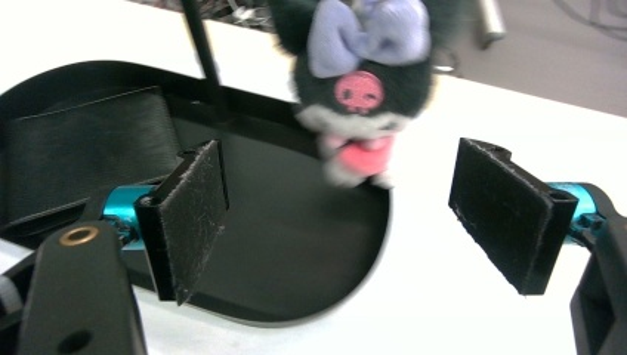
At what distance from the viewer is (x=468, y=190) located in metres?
0.10

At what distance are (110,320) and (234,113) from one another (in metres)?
0.23

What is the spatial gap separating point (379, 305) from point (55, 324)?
0.18 metres

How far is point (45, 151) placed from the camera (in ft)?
0.75

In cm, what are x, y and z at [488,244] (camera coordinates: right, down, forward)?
(5.0, 1.9, 9.0)

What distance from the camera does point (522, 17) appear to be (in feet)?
5.00

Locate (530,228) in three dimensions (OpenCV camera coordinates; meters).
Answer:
(0.051, 0.012, 0.076)

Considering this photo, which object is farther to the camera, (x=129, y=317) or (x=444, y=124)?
(x=444, y=124)

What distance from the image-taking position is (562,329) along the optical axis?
201mm

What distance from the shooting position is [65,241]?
0.06 meters

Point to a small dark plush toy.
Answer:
(361, 82)

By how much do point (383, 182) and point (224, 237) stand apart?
0.11 m

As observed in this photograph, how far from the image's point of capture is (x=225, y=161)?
0.25 meters

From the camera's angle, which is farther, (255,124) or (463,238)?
(255,124)

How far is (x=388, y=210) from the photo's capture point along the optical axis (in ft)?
0.68

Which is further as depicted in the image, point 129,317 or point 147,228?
point 147,228

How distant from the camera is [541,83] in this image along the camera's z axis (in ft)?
4.22
